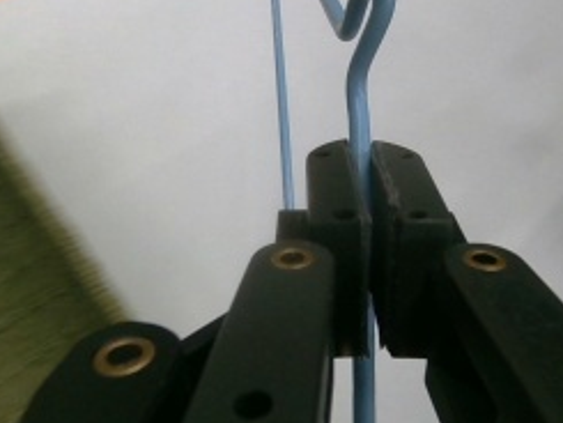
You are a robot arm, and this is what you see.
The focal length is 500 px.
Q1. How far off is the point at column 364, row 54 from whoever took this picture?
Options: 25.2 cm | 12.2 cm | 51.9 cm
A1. 12.2 cm

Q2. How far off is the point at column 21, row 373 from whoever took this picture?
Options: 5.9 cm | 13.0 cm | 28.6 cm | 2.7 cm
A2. 28.6 cm

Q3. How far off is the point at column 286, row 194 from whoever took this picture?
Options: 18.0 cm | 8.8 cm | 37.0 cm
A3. 37.0 cm

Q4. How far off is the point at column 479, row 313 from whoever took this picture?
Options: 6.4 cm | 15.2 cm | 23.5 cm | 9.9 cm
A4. 6.4 cm

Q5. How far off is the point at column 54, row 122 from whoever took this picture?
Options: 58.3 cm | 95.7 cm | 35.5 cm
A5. 35.5 cm

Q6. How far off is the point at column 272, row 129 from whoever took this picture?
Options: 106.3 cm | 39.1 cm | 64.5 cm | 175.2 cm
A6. 39.1 cm

